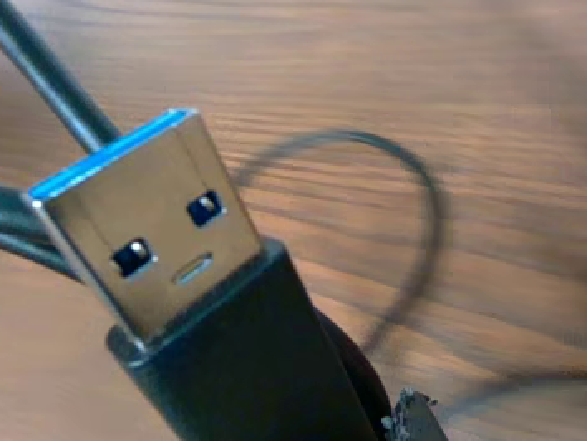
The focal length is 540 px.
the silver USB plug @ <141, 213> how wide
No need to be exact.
1 inch

